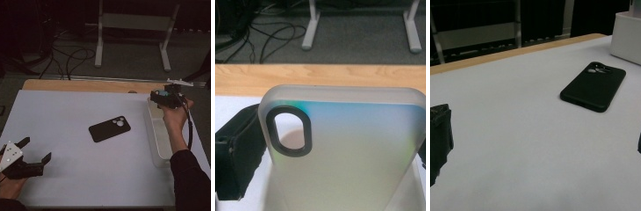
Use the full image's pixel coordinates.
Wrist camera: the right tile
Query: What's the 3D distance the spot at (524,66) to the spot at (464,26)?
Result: About 158.4 cm apart.
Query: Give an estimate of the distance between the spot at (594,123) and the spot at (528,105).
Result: roughly 10.0 cm
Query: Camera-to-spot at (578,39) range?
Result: It's 66.7 cm away.
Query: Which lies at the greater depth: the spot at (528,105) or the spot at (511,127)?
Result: It would be the spot at (528,105).
